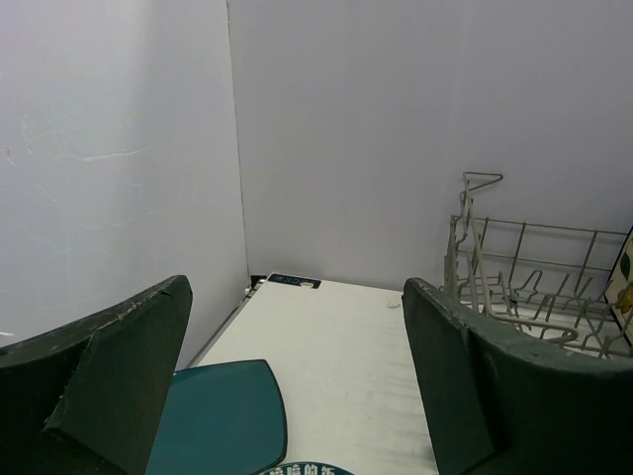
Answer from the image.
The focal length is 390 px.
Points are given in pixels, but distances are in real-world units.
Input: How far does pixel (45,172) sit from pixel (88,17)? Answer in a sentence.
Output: Measured in 3D, the distance from pixel (88,17) to pixel (45,172) is 16.3 cm.
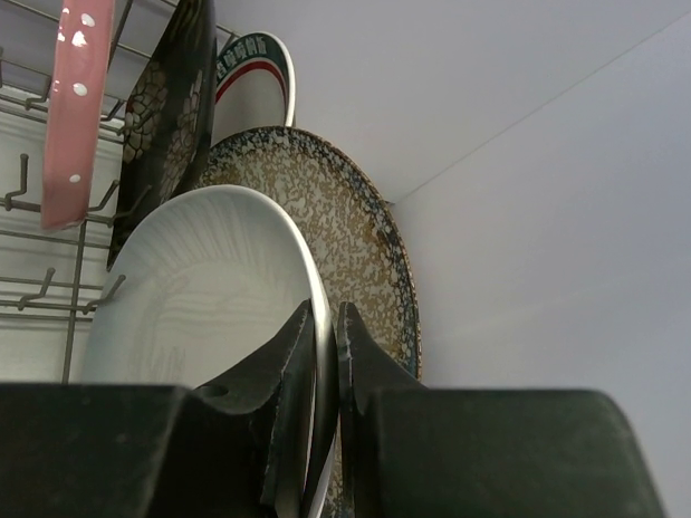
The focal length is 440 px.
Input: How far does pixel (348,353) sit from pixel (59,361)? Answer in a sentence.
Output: Measured in 3D, the distance from pixel (59,361) to pixel (348,353) is 36.7 cm.
